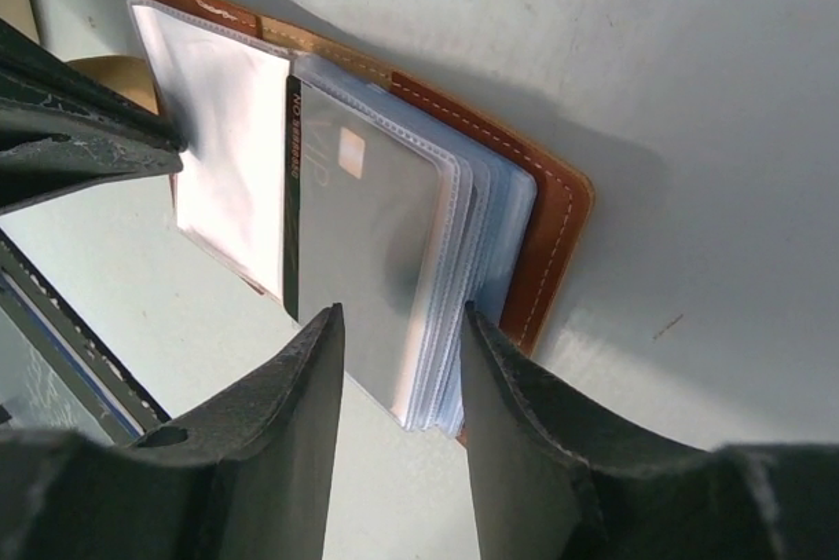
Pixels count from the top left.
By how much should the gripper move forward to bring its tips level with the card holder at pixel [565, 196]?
Roughly 0.7 cm
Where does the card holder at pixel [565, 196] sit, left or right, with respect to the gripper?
Right
